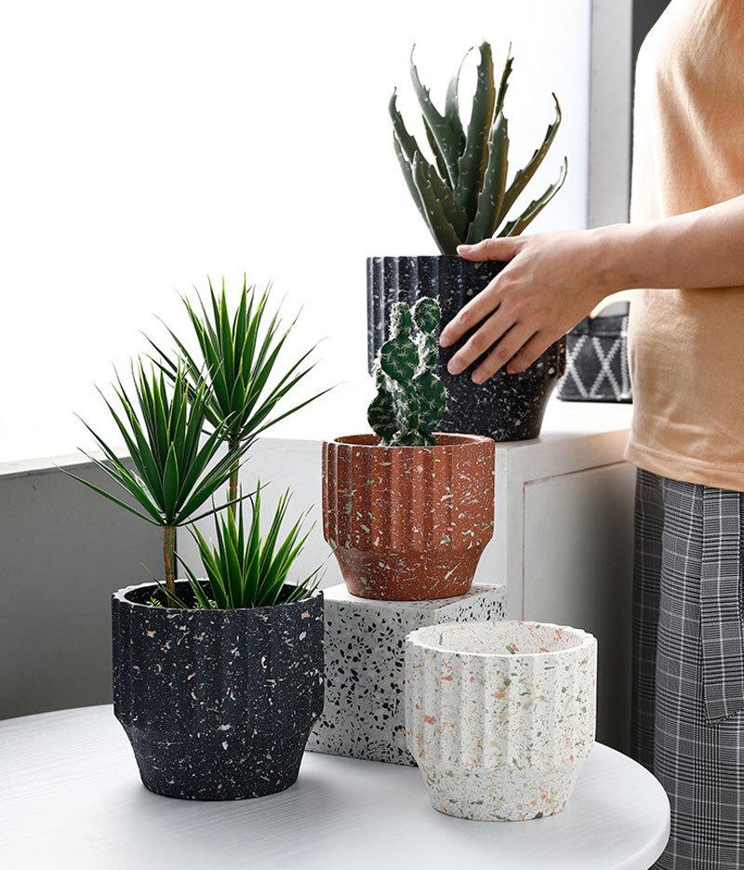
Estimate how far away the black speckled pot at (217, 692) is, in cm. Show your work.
Endpoints: (157, 583), (157, 794)
Real span ~ 14.0 cm
Span in the image = 794 - 583 = 211 px
Focal length ~ 1200 px
Depth = focal length * real span / span in the image = 1200 * 14.0 / 211 = 79.6 cm
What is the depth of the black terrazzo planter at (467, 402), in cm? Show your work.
Endpoints: (367, 348), (566, 348)
Real span ~ 20.3 cm
Span in the image = 566 - 367 = 199 px
Depth = focal length * real span / span in the image = 1200 * 20.3 / 199 = 122.4 cm
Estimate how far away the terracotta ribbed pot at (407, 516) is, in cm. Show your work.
Endpoints: (322, 516), (494, 516)
Real span ~ 12.9 cm
Span in the image = 494 - 322 = 172 px
Depth = focal length * real span / span in the image = 1200 * 12.9 / 172 = 90.0 cm
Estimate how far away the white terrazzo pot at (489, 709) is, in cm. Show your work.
Endpoints: (500, 621), (500, 821)
Real span ~ 12.7 cm
Span in the image = 821 - 621 = 200 px
Depth = focal length * real span / span in the image = 1200 * 12.7 / 200 = 76.2 cm
